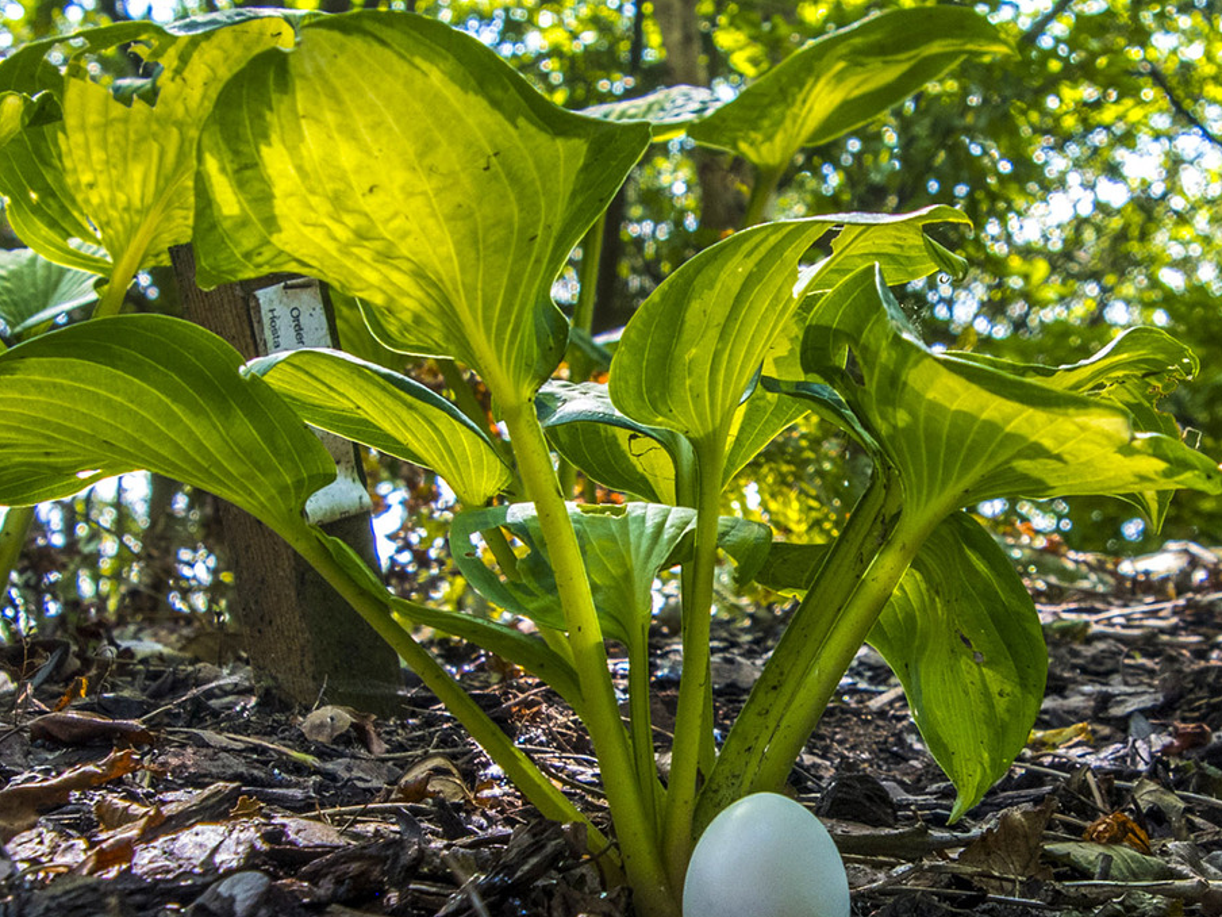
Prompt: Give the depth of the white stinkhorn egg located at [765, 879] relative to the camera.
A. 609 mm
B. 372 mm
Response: B

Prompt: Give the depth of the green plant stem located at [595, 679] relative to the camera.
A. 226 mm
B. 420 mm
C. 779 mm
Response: B

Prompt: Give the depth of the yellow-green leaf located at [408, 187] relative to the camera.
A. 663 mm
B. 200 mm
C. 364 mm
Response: C

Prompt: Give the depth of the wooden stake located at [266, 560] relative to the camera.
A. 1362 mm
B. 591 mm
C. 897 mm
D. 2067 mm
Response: B

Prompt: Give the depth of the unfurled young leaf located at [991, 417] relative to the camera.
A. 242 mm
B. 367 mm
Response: B

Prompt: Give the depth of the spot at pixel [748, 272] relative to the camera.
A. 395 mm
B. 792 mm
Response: A

